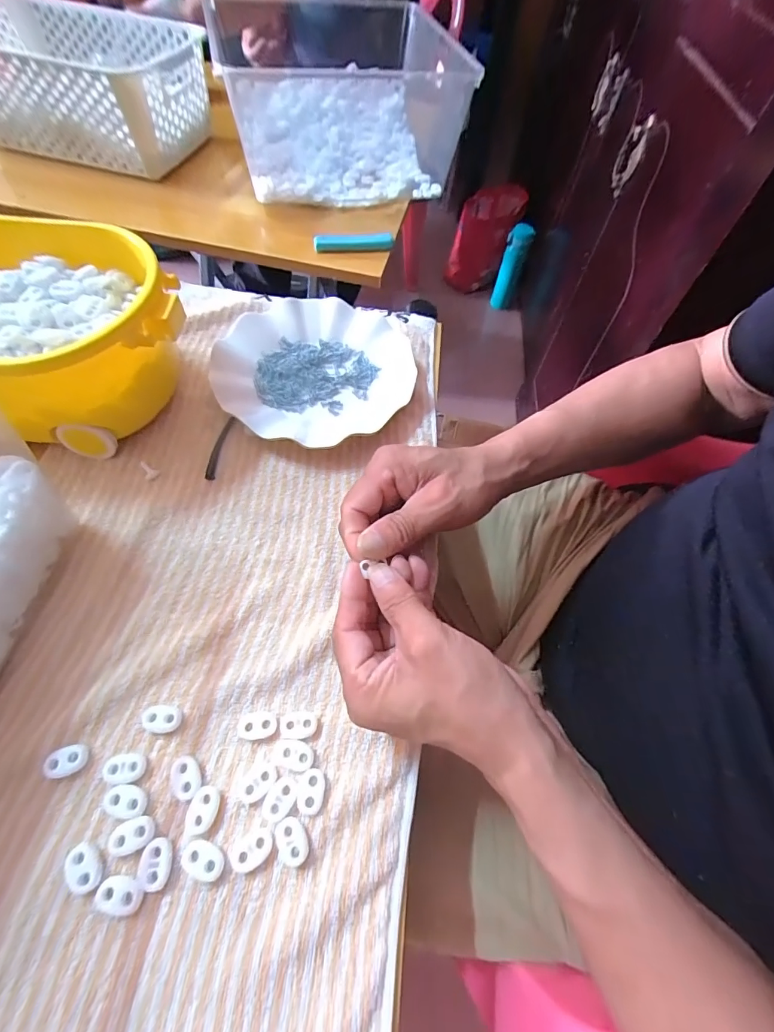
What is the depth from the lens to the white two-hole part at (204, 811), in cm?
23.9
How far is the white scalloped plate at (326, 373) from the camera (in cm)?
41.0
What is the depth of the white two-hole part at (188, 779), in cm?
24.7
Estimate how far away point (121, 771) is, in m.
0.243
